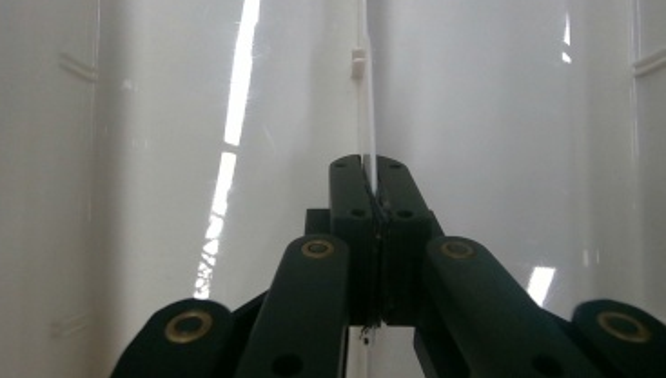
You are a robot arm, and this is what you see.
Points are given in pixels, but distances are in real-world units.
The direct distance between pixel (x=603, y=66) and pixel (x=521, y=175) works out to 6.1 cm.
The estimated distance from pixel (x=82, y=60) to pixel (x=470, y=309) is 19.5 cm.
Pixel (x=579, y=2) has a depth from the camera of 17.5 cm.
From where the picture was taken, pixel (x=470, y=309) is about 6.4 cm away.
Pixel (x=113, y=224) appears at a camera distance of 18.4 cm.
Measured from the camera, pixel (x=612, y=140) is 17.1 cm away.
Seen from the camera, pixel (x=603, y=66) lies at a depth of 17.3 cm.
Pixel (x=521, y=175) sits 17.4 cm from the camera.
